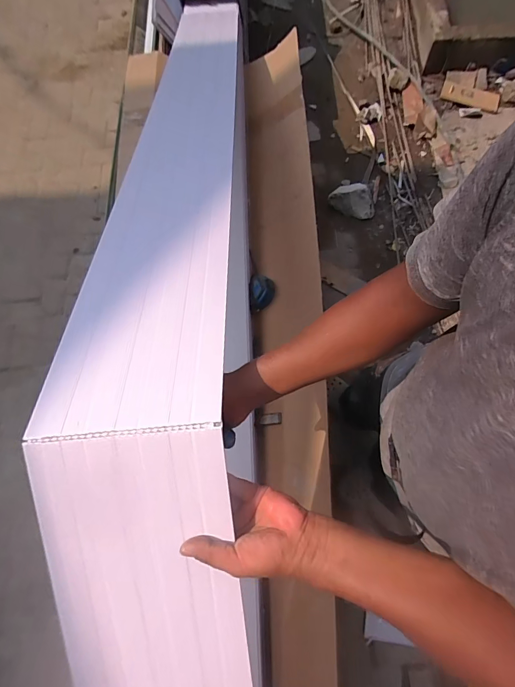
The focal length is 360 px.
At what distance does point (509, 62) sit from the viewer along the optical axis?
1645 millimetres

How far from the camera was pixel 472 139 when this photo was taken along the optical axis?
1658 millimetres

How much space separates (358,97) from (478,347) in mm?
2013

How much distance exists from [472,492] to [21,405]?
1735 mm

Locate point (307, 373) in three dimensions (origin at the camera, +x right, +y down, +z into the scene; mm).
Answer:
(70, 39, 483)

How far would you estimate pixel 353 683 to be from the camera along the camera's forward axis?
1249mm

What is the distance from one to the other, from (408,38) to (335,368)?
222.4 cm

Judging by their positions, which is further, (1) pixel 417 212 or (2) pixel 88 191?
(2) pixel 88 191

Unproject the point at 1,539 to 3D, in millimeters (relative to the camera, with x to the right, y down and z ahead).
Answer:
(-994, 768, 1587)

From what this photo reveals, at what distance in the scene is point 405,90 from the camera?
176.1 cm

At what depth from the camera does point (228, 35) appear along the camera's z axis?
1499 millimetres

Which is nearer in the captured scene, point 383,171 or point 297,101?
point 297,101

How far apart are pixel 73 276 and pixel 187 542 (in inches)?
65.55

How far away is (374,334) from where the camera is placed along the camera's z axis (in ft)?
1.496

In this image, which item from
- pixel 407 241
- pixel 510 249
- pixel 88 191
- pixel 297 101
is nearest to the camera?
pixel 510 249

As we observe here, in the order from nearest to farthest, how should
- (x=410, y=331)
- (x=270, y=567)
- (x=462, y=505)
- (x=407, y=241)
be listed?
(x=462, y=505), (x=270, y=567), (x=410, y=331), (x=407, y=241)

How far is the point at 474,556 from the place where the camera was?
329mm

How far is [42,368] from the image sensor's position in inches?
63.99

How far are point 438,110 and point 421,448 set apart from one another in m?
1.922

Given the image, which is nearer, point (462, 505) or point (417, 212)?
point (462, 505)

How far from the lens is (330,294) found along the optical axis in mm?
1518

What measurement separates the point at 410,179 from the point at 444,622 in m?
1.772

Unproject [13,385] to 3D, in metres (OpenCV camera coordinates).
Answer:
(-0.988, 0.169, 1.619)
